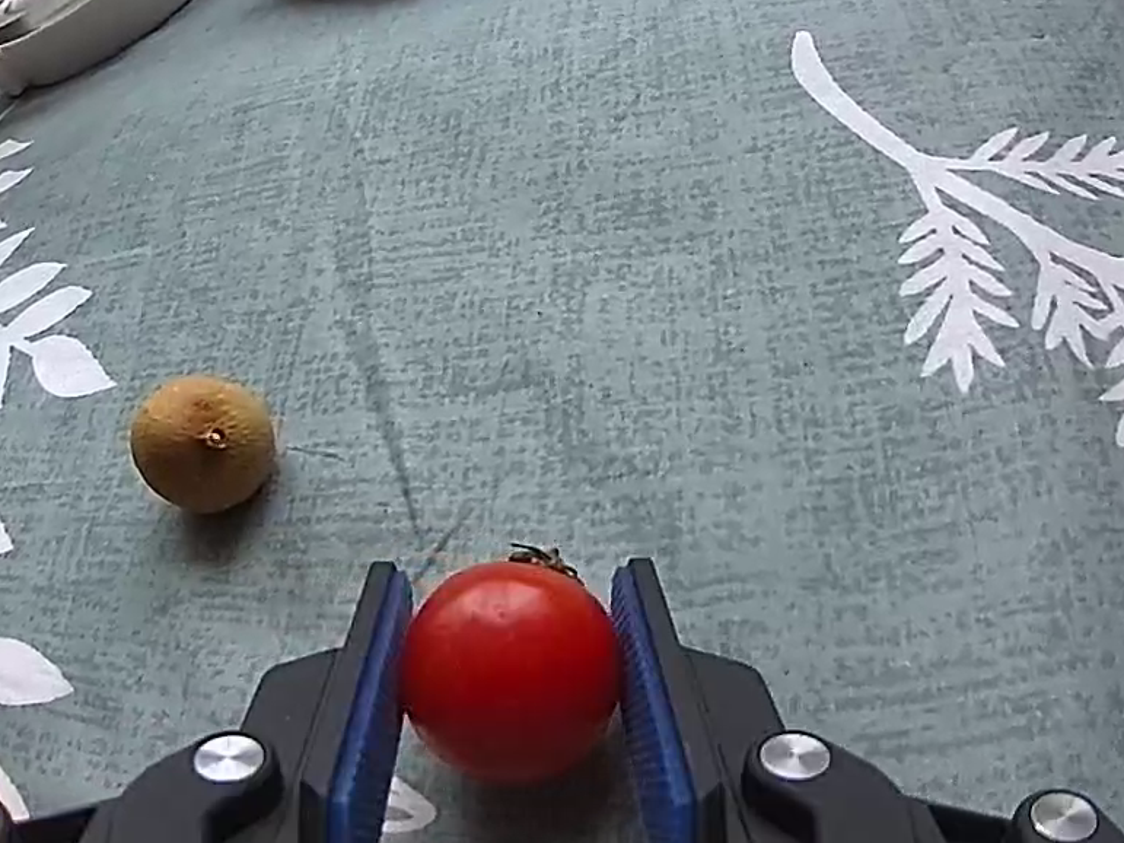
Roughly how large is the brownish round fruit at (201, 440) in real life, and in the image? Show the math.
Real size: about 2.6 cm
Opposite edges: (201, 377), (201, 514)
Apparent size = 514 - 377 = 137 px
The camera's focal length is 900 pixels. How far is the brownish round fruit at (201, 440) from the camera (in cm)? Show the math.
Depth = focal length * real size / apparent size = 900 * 2.6 / 137 = 17.1 cm
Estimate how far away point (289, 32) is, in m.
0.300
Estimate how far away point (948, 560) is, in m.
0.121
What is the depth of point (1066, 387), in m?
0.130
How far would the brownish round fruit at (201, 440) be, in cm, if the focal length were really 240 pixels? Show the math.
Depth = focal length * real size / apparent size = 240 * 2.6 / 137 = 4.6 cm
